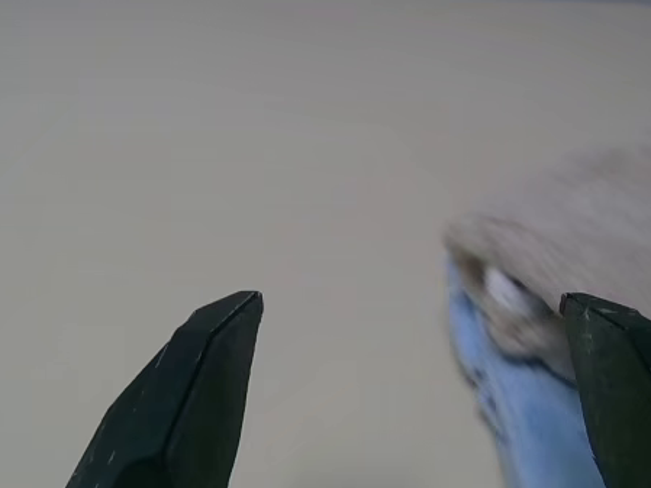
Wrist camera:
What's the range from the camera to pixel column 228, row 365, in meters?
Around 0.103 meters.
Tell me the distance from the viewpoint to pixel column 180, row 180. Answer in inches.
Pixel column 180, row 180 sits about 15.5 inches away.
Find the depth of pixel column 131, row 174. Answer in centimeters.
I'd estimate 39.6 centimeters.
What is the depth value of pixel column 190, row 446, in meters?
I'd estimate 0.084 meters.
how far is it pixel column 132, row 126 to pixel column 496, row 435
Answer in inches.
It comes to 14.2 inches.
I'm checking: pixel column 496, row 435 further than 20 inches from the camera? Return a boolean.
False
